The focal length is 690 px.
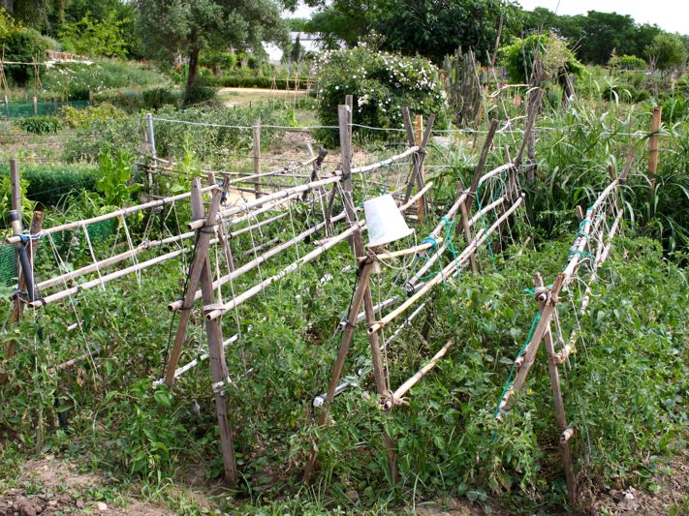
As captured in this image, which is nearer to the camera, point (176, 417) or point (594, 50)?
point (176, 417)

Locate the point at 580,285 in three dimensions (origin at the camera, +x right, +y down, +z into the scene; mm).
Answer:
(1245, 143, 3664)

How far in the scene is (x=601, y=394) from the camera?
270 cm

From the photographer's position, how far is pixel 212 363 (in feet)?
9.17

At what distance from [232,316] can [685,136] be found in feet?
14.2

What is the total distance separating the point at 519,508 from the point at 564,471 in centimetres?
27

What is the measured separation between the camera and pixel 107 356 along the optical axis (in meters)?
3.21

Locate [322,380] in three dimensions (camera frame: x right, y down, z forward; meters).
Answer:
(-0.09, 0.50, 2.82)

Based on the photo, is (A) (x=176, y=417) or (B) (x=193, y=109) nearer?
(A) (x=176, y=417)

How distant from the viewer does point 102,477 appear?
2.77m

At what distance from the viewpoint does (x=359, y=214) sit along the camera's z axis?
494cm

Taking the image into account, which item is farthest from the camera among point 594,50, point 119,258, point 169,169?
point 594,50

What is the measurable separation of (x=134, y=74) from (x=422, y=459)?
22.5 meters

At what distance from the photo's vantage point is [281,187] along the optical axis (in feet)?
20.9

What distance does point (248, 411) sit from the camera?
2.79m

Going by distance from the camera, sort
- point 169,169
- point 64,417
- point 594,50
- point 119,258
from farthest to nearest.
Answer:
1. point 594,50
2. point 169,169
3. point 119,258
4. point 64,417

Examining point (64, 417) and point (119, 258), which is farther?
point (119, 258)

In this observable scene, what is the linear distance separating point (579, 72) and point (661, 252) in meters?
8.10

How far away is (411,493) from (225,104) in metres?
16.0

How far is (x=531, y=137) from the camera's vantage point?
5478 millimetres

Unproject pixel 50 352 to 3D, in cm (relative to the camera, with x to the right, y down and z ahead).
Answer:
(-126, 41, 296)

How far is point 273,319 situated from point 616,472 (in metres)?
1.55

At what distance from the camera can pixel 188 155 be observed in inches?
262
